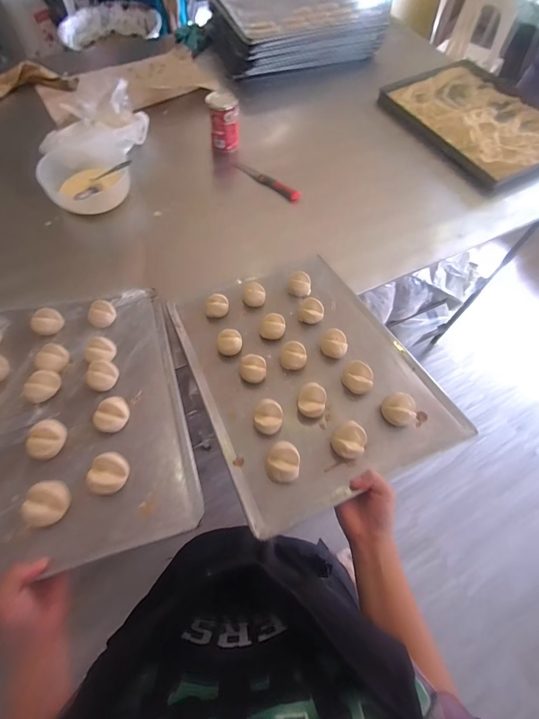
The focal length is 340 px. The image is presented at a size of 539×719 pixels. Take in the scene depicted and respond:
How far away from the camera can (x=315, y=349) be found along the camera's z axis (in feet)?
1.84

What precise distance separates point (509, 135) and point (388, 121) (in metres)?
0.31

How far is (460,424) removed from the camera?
462 millimetres

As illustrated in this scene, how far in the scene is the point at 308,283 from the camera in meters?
0.63

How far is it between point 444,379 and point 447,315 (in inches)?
10.90

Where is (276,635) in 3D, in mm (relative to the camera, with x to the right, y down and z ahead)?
(4, 188, 224)

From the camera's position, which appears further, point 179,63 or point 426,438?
point 179,63

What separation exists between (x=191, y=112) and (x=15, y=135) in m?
0.47

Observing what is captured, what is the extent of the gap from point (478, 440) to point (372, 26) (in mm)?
1480

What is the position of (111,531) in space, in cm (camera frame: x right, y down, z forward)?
(-17.5, 19.1, 36.3)

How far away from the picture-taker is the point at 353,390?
0.49 metres

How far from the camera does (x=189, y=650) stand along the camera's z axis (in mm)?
219

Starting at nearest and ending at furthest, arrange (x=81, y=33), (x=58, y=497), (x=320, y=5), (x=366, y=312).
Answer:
(x=58, y=497) → (x=366, y=312) → (x=320, y=5) → (x=81, y=33)

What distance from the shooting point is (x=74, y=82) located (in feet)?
3.09

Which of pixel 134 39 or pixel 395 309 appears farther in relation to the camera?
pixel 134 39

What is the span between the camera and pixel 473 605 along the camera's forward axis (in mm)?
1158

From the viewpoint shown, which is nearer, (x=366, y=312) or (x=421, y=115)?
(x=366, y=312)

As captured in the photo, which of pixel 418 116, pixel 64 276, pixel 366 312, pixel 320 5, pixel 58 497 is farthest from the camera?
pixel 320 5

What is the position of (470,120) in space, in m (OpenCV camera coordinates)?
(0.535, -0.635, 0.929)

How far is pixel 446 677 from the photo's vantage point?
12.50 inches

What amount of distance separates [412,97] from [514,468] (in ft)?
4.46

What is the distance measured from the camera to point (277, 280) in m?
0.66

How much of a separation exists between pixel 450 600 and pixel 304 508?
1.18 meters
